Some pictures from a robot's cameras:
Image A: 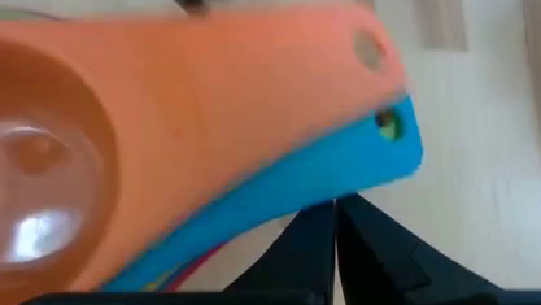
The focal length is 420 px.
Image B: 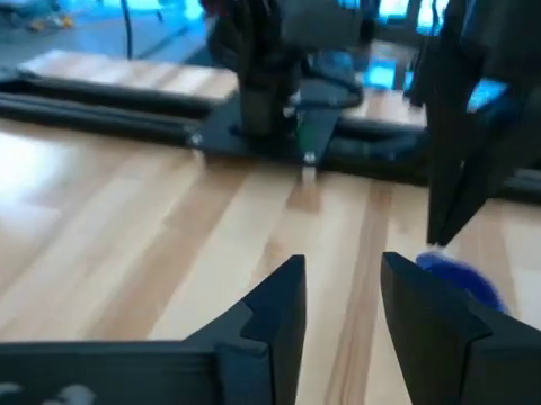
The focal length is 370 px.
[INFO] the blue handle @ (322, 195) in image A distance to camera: 0.100 metres.
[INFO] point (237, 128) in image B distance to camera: 0.372 metres.
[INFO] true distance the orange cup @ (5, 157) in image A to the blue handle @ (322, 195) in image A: 0.075 metres.
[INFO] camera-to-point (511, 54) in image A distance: 0.187 metres.
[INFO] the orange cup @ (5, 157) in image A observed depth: 0.101 metres.
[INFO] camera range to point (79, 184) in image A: 0.102 metres.
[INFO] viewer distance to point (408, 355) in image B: 0.081 metres.
